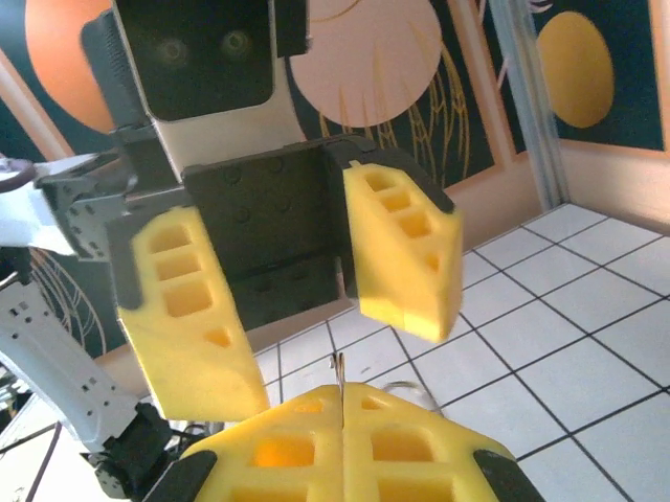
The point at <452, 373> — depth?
Around 52.8 centimetres.
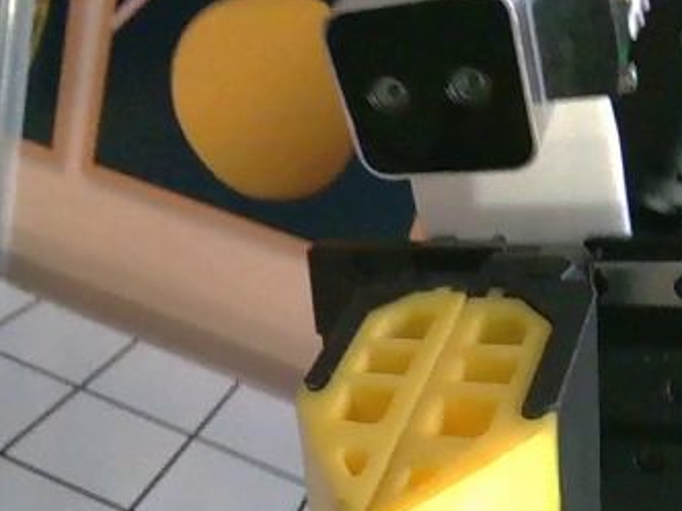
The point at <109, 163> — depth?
Around 77.2 centimetres.
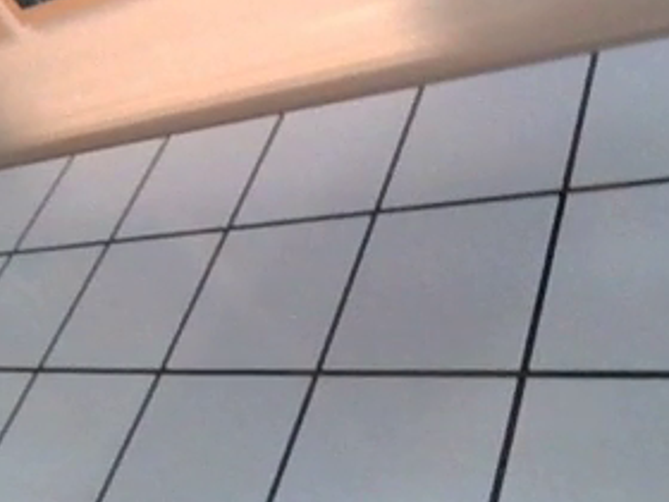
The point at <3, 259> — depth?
Around 66.3 centimetres.
